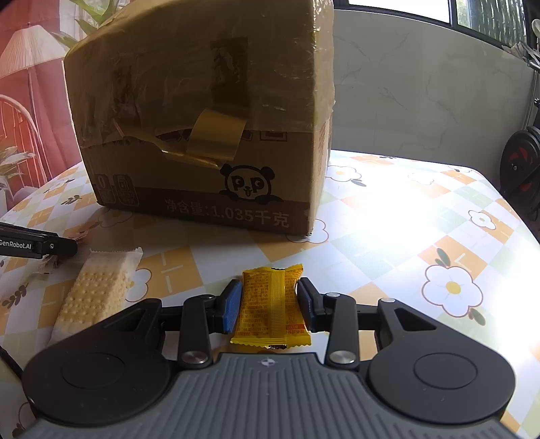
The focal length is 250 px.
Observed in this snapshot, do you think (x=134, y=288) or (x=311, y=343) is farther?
(x=134, y=288)

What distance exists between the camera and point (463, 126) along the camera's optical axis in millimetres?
1082

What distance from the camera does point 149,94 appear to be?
174 mm

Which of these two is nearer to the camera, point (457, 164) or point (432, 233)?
point (432, 233)

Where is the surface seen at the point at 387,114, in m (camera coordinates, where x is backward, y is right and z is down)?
(-1.212, 0.670, -0.611)

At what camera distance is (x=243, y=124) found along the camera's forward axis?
142mm

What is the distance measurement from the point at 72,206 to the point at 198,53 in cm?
31.8

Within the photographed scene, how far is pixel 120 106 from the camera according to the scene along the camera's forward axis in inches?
7.36

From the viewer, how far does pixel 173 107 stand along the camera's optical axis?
175mm

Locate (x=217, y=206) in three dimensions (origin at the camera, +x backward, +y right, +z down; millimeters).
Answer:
(-224, -46, -15)

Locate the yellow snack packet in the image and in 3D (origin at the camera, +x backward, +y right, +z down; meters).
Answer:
(272,304), at (-0.131, 0.002, 0.044)

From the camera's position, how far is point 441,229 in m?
0.21

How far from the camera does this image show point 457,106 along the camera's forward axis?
1029mm

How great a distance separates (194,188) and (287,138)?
0.10m

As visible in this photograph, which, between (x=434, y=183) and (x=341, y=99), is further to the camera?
(x=341, y=99)

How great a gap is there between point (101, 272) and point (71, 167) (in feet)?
1.68

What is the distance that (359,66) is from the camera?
3.583 ft

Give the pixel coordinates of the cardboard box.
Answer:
[203,111]

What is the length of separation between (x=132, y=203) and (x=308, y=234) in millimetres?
200

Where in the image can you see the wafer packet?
[96, 292]
